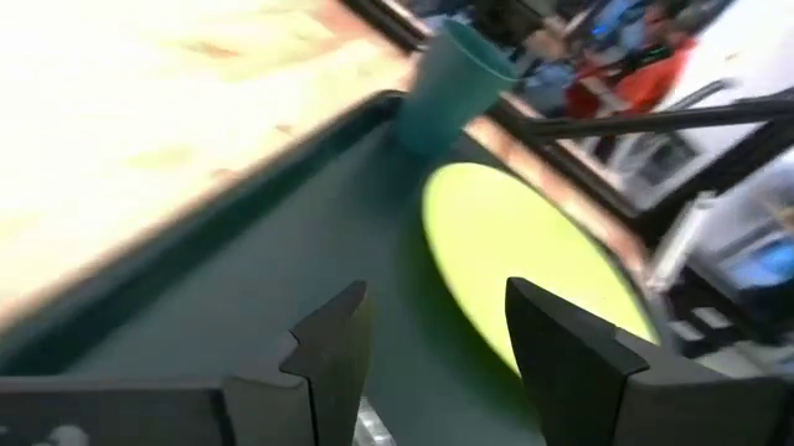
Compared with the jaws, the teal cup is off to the right.
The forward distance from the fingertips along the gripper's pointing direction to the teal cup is 0.256 m.
